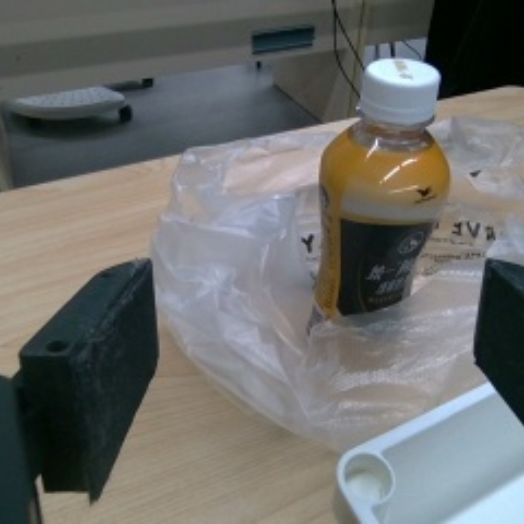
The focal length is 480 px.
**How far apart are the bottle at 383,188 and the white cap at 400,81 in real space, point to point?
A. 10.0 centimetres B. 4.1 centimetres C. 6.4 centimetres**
B

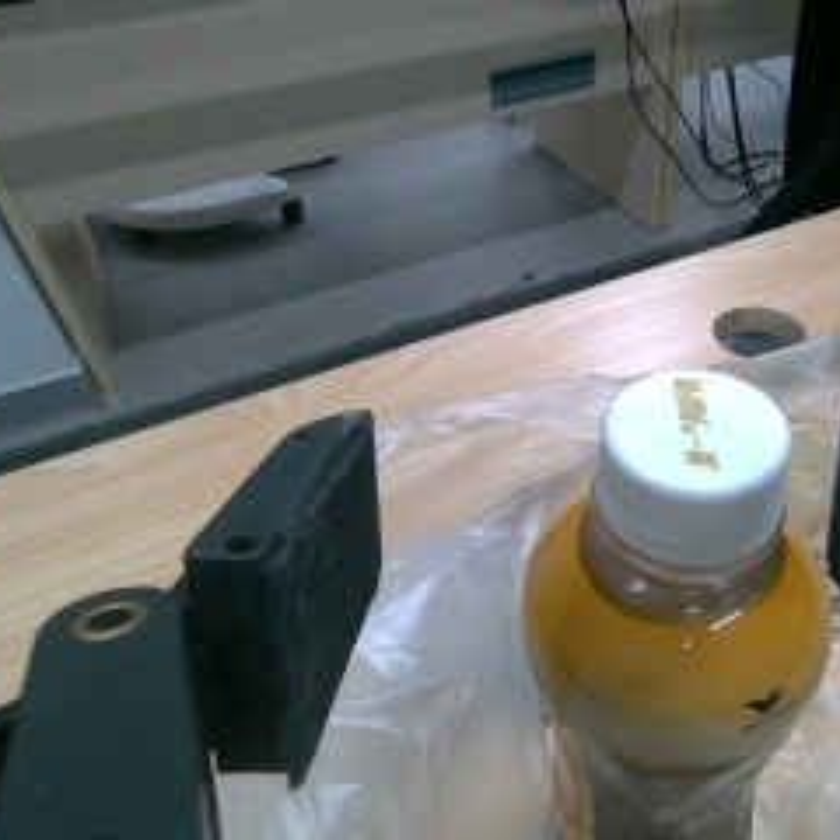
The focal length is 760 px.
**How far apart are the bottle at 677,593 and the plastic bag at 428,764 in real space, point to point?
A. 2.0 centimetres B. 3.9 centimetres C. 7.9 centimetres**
C

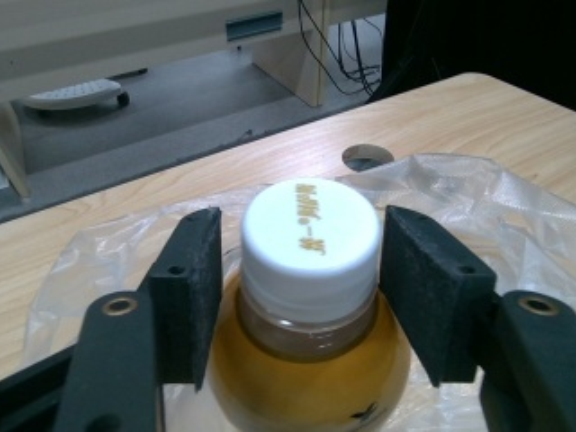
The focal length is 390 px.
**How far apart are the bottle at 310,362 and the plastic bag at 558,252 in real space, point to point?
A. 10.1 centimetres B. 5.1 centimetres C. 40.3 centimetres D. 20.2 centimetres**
D

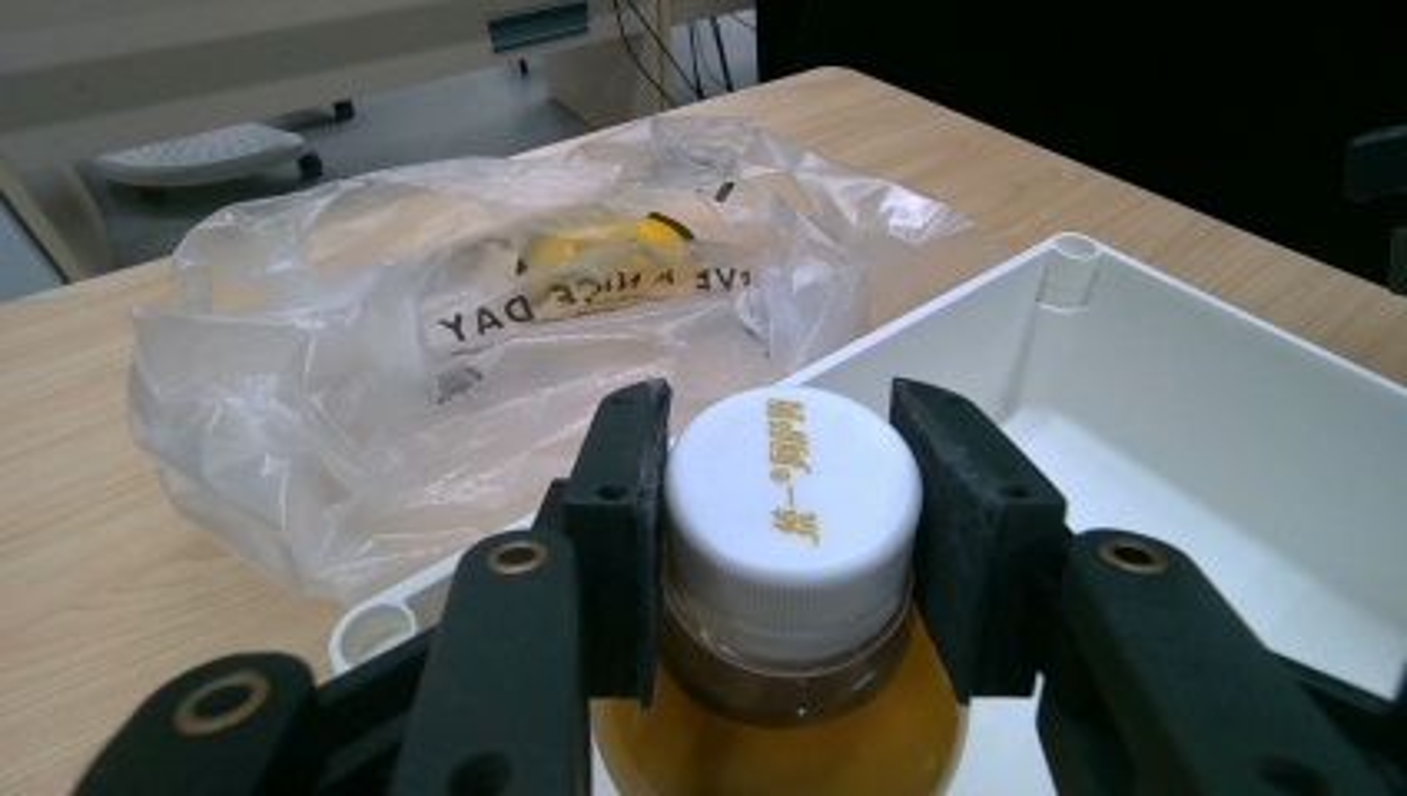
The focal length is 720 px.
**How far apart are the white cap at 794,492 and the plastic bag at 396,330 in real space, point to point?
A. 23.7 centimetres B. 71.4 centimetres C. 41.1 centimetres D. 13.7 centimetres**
A

